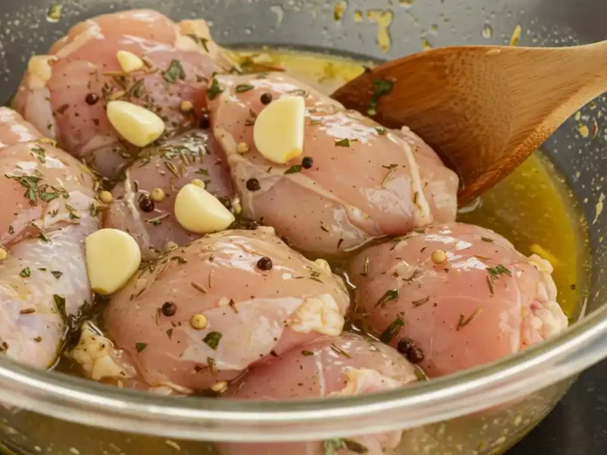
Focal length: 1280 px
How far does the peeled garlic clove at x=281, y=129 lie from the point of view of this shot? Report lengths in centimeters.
51.3 cm
